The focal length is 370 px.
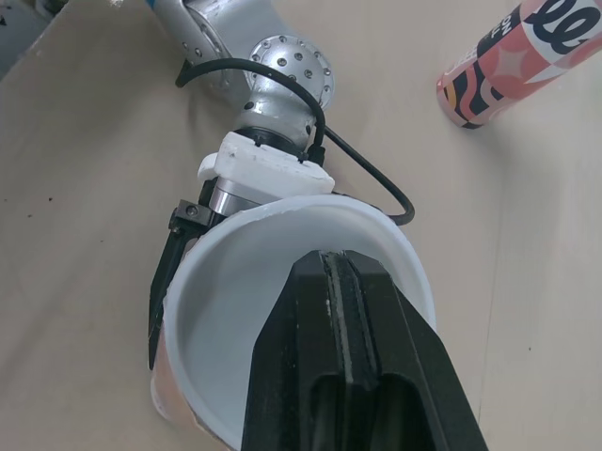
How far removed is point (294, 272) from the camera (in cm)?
7.5

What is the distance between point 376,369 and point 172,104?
0.784 feet

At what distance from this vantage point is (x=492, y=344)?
305 millimetres

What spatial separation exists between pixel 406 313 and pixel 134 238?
19.2 cm

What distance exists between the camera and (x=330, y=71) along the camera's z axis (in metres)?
0.217

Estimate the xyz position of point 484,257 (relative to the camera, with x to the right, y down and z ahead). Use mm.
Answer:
(165, 28, 328)

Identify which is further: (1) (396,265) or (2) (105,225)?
(2) (105,225)

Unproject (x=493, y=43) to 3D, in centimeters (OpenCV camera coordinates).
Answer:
(15.2, -14.5, 28.7)

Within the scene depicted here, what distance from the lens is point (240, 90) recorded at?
222 mm

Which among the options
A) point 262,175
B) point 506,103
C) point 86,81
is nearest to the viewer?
point 262,175

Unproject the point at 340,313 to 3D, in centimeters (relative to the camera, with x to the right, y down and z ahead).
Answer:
(0.7, 1.6, 6.6)

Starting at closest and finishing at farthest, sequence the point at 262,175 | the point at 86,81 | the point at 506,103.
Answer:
the point at 262,175
the point at 86,81
the point at 506,103

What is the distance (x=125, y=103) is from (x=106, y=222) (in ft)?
0.263

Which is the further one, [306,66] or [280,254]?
[306,66]

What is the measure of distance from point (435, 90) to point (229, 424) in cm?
36.9

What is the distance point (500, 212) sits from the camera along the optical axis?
0.351 metres

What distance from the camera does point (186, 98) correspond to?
9.96 inches

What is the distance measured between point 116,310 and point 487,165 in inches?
13.66

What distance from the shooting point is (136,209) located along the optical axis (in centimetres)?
22.3

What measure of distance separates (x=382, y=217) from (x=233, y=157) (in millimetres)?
89

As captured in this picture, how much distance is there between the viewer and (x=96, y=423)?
191 mm

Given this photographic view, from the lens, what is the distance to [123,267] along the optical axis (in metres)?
0.212

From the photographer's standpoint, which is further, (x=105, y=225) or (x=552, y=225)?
(x=552, y=225)
